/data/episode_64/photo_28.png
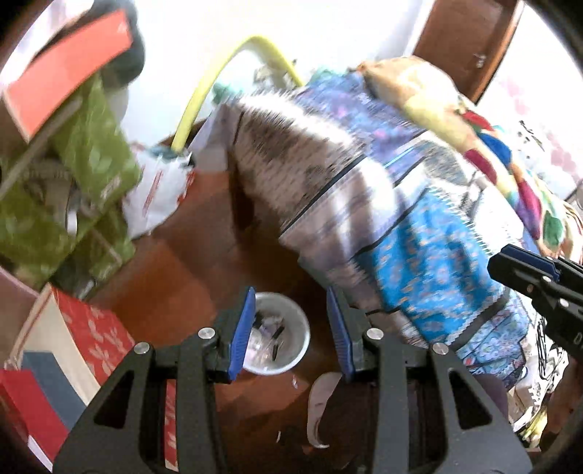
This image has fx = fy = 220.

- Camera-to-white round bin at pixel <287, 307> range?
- The depth is 505mm.
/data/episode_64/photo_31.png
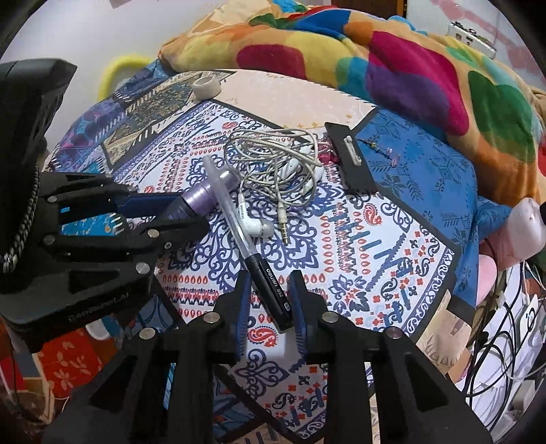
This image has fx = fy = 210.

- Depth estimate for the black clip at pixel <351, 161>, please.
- Its depth is about 148mm.
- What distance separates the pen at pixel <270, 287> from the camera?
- The camera is 119mm from the pen at pixel <270, 287>.
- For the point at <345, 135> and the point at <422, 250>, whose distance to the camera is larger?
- the point at <345, 135>
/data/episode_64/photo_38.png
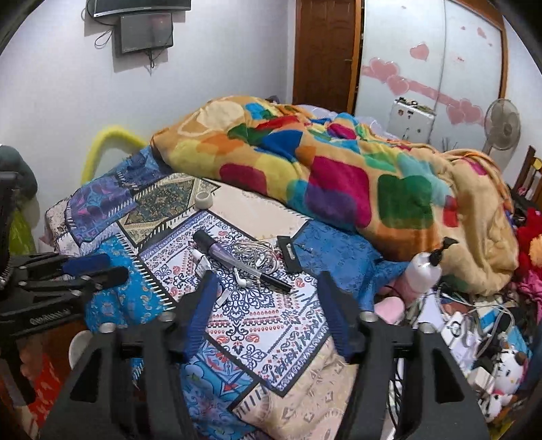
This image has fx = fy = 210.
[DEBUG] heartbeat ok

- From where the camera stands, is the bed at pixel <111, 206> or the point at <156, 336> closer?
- It's the point at <156, 336>.
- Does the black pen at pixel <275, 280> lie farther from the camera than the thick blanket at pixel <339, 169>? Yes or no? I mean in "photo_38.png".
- no
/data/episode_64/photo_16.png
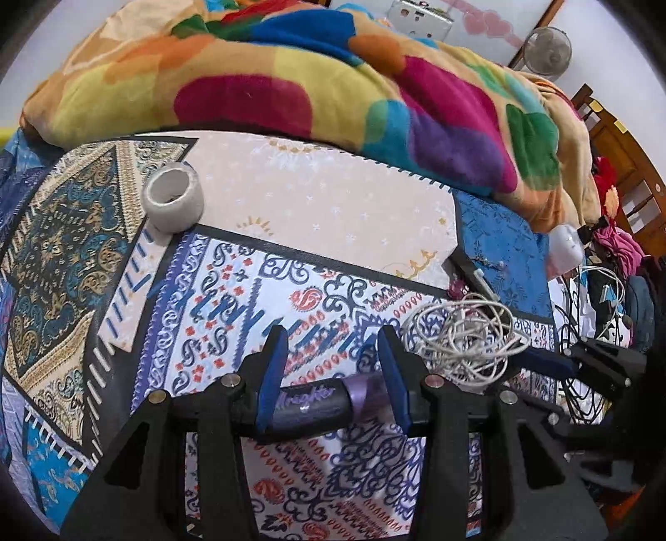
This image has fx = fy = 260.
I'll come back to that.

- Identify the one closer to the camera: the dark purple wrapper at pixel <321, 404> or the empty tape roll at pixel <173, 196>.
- The dark purple wrapper sits closer.
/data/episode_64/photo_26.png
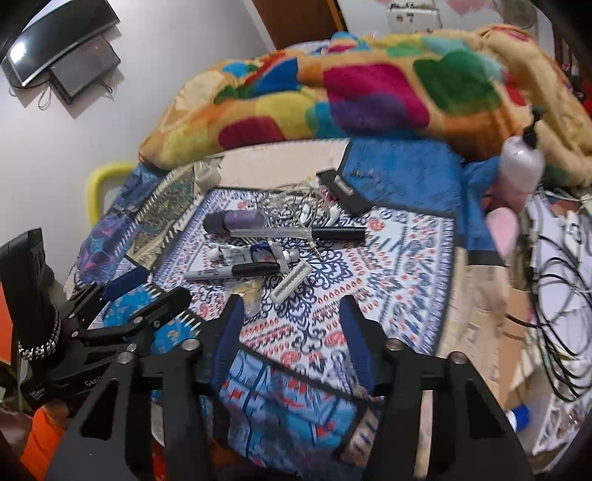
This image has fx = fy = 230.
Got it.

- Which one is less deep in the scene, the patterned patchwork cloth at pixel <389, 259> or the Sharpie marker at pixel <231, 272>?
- Looks like the patterned patchwork cloth.
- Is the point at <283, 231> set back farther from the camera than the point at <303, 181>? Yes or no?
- no
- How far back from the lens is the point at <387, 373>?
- Approximately 64mm.
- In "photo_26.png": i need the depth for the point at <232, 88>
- Approximately 514mm.
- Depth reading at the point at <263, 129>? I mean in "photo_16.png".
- It's roughly 212mm from the lens.
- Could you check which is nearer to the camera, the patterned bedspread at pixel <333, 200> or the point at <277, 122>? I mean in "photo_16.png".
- Should be the patterned bedspread at pixel <333, 200>.
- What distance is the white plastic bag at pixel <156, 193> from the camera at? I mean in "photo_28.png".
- About 645mm.
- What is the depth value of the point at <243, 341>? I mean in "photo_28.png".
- Approximately 82mm.
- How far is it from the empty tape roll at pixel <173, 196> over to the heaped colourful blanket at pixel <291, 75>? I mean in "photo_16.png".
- Roughly 164mm.
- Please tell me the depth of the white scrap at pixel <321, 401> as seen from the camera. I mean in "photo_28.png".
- It's 479mm away.
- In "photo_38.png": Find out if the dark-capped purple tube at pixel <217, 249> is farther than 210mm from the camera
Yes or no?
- yes
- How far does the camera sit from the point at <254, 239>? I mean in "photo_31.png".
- 142mm from the camera.
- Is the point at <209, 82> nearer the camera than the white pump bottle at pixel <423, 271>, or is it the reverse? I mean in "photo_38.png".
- Closer: the white pump bottle at pixel <423, 271>
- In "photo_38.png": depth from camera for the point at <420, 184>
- It's roughly 373mm from the lens.
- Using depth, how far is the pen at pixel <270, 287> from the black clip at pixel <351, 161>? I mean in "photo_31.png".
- About 111mm.
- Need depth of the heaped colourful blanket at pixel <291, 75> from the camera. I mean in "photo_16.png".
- 188mm, roughly.
